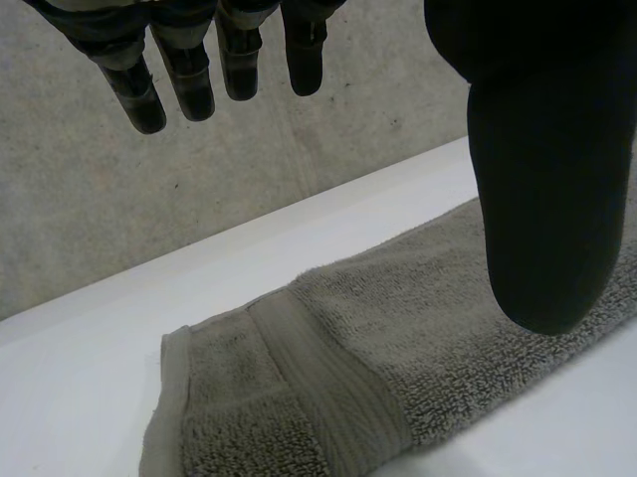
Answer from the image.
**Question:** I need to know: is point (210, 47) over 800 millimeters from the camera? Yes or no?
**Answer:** No.

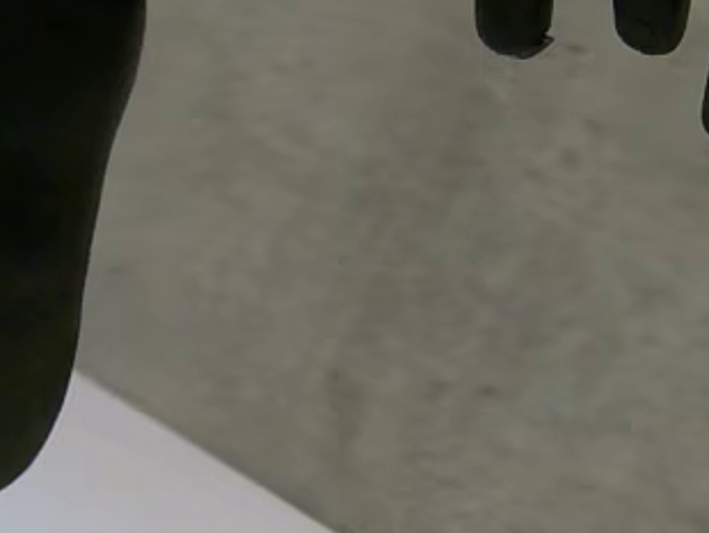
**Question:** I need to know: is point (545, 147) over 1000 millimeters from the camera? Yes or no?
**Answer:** No.

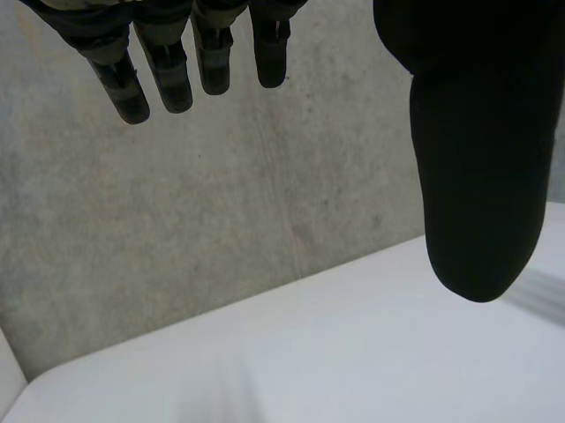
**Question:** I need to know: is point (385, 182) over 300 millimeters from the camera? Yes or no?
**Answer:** Yes.

